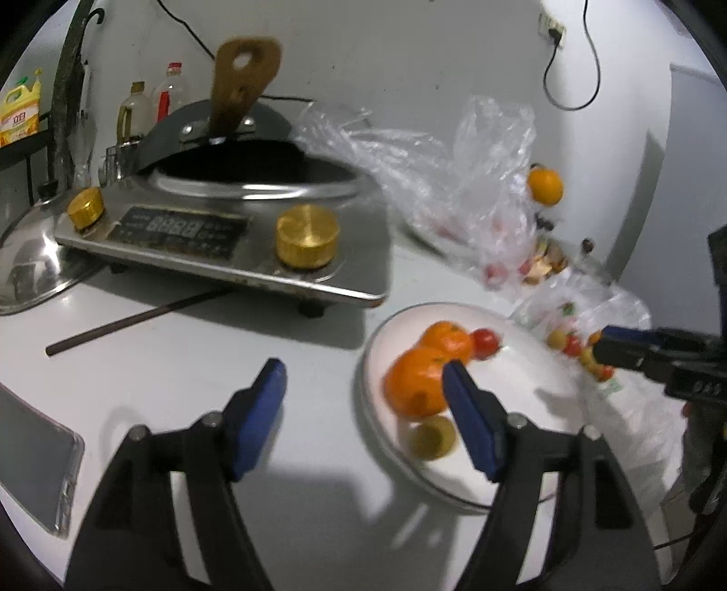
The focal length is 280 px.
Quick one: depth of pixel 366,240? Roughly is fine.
8 inches.

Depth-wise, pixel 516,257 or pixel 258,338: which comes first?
Pixel 258,338.

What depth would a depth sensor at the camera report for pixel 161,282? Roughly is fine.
9 inches.

